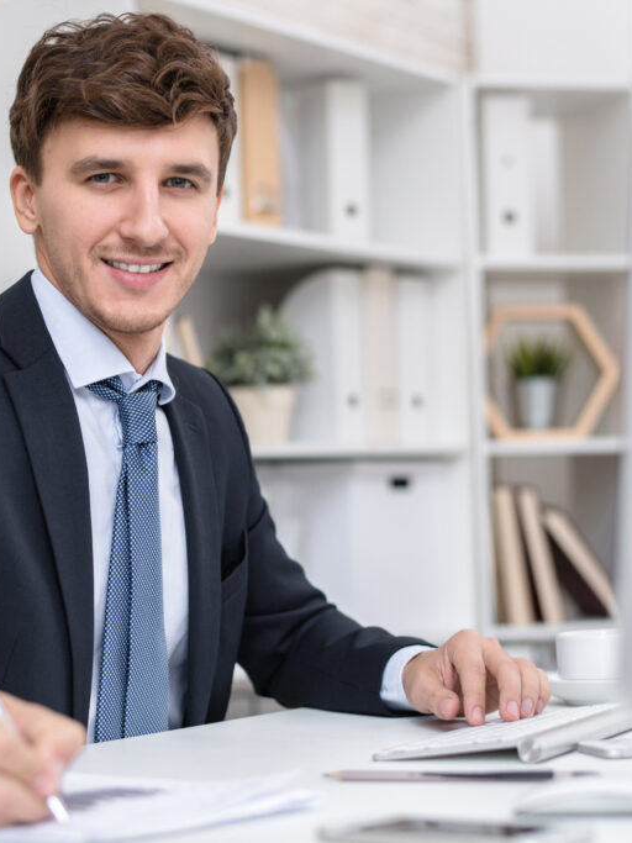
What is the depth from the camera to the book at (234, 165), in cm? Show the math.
Opposite edges: (227, 53), (230, 224)
Actual size across the line of sight ≈ 33.4 cm
Size in the image = sqrt((230 - 227)^2 + (224 - 53)^2) = 171 px
Focal length ≈ 1380 px
Distance = focal length * actual size / size in the image = 1380 * 33.4 / 171 = 269.5 cm
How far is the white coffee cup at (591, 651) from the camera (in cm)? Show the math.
Opposite edges: (555, 654), (619, 654)
Actual size across the line of sight ≈ 6.3 cm
Size in the image = 619 - 555 = 64 px
Distance = focal length * actual size / size in the image = 1380 * 6.3 / 64 = 135.8 cm
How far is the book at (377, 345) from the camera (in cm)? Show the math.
Opposite edges: (376, 267), (382, 445)
Actual size across the line of sight ≈ 38.8 cm
Size in the image = sqrt((382 - 376)^2 + (445 - 267)^2) = 178 px
Distance = focal length * actual size / size in the image = 1380 * 38.8 / 178 = 300.8 cm
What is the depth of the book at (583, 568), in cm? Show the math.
Opposite edges: (543, 506), (617, 610)
Actual size across the line of sight ≈ 29.3 cm
Size in the image = sqrt((617 - 543)^2 + (610 - 506)^2) = 128 px
Distance = focal length * actual size / size in the image = 1380 * 29.3 / 128 = 315.9 cm
